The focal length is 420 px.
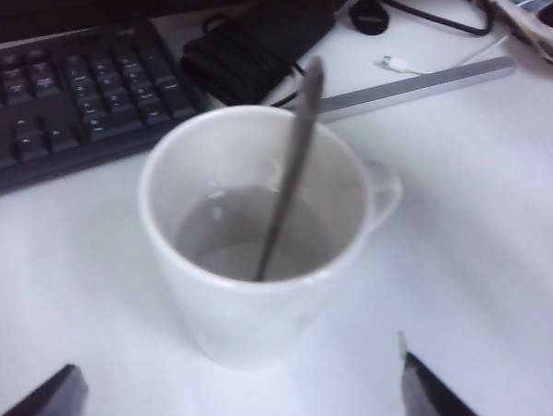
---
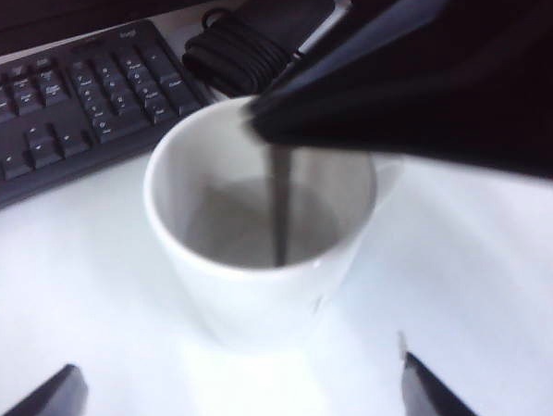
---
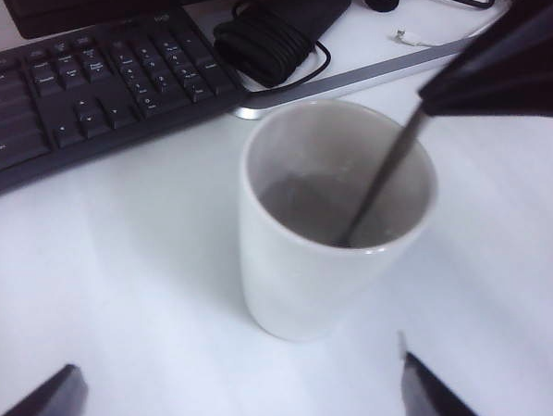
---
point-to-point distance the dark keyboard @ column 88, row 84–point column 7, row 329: 18.9 cm
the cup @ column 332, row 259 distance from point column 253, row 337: 12.6 cm
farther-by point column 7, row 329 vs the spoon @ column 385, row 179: 4.8 cm
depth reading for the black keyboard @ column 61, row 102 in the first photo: 30.4 cm
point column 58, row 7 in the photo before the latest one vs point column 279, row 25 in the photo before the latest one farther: point column 279, row 25 in the photo before the latest one
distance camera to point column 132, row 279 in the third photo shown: 27.5 cm
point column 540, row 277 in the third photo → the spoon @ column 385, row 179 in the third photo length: 17.1 cm
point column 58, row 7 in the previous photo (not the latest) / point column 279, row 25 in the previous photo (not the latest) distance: 17.4 cm
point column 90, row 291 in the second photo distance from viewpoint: 26.0 cm
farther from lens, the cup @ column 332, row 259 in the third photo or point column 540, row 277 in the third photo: point column 540, row 277 in the third photo
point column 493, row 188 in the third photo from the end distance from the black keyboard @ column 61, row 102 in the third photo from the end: 32.9 cm
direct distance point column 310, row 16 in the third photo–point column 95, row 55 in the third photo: 19.5 cm
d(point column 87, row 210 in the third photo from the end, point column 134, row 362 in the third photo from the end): 11.0 cm
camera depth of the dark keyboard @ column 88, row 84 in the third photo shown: 33.5 cm
